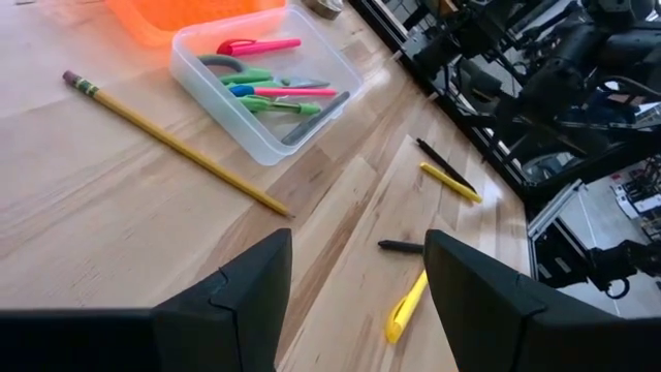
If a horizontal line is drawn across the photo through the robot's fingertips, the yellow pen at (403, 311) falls below it.
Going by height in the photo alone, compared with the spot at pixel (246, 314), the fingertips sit higher.
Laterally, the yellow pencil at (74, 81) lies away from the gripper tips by 18 cm left.
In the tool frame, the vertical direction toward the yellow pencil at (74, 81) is up.
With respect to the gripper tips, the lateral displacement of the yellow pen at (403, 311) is 5 cm right.
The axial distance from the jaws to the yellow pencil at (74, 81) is 14 cm.
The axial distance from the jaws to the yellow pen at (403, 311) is 15 cm.
